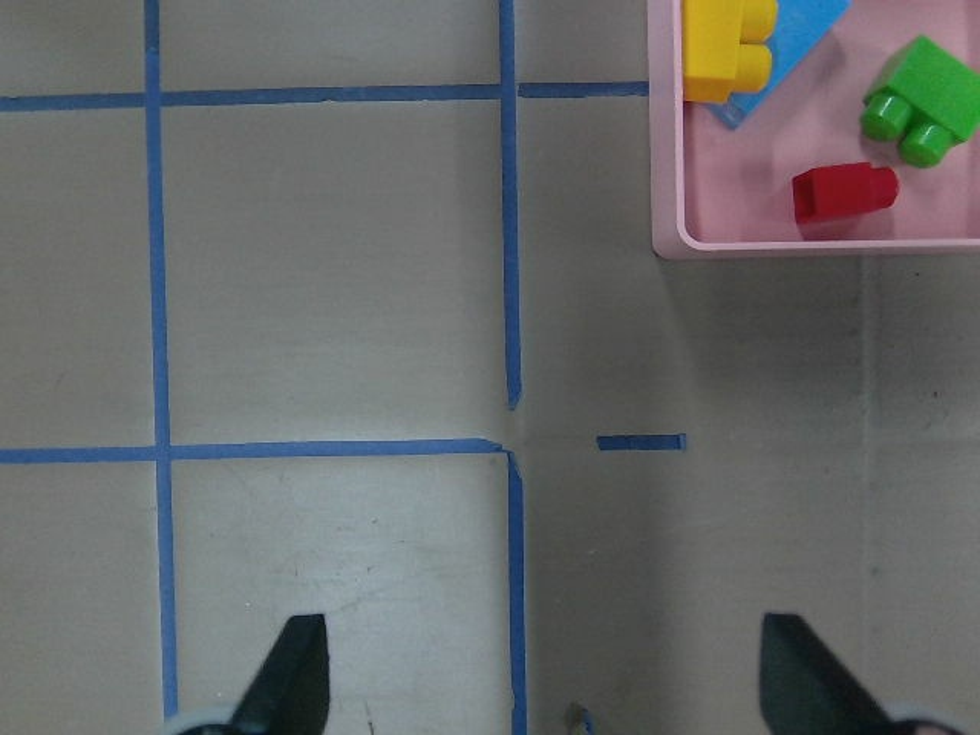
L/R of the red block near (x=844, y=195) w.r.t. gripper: right
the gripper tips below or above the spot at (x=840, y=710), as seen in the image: above
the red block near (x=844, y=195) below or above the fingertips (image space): above
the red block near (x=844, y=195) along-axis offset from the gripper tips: 0.30 meters
